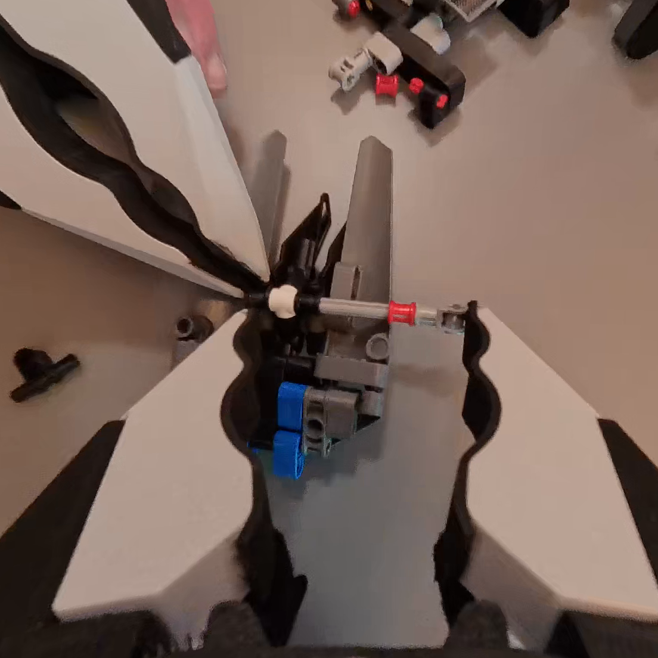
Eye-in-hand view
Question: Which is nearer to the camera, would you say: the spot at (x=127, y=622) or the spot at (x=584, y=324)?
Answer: the spot at (x=127, y=622)

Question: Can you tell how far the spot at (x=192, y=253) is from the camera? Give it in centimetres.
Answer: 14.6 centimetres

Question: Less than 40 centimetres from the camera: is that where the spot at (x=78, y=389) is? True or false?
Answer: true

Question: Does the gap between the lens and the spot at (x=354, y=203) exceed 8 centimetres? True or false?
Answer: true

